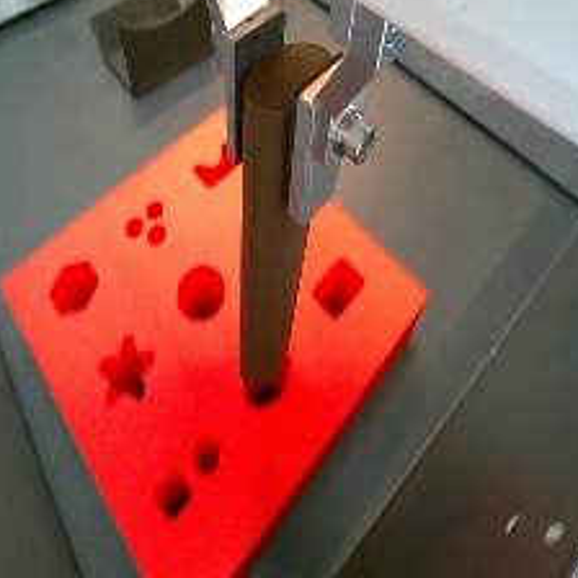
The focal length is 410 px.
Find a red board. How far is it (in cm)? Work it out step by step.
Position in the image: (127, 316)
Endpoints: (75, 222), (316, 463)
Apparent size = sqrt((316 - 75)**2 + (463 - 222)**2) = 341 px
Actual size ~ 23.2 cm
Distance = focal length * actual size / apparent size = 410 * 23.2 / 341 = 27.9 cm
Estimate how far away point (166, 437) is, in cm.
25.1
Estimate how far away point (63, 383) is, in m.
0.267
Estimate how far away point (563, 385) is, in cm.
21.6
